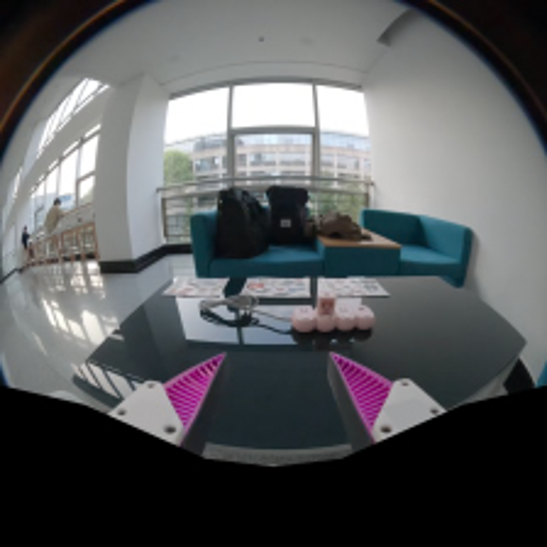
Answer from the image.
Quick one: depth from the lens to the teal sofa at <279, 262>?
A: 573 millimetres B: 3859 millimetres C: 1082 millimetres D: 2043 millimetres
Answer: C
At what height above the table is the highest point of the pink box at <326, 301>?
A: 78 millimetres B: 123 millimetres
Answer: A
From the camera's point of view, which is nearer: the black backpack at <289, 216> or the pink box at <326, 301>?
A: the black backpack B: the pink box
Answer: B
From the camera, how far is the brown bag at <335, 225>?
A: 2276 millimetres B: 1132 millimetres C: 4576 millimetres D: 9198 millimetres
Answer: B
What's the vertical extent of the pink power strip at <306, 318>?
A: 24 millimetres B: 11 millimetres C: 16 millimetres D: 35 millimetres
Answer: D
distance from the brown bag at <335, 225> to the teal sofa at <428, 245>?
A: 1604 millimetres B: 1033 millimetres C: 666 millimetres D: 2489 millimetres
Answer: B
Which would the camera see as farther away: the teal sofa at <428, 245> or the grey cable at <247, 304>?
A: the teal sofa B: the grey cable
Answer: A
